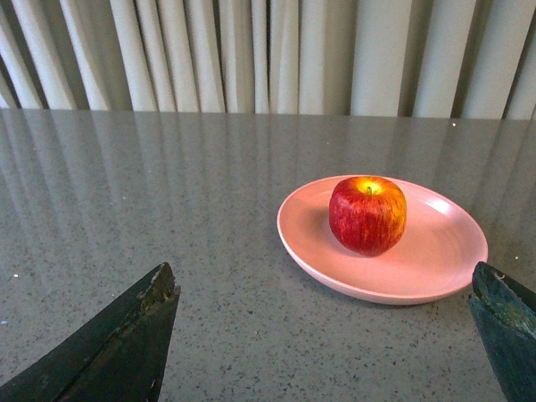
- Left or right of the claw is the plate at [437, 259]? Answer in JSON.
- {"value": "right"}
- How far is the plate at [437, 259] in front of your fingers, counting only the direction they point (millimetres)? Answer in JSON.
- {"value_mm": 177}
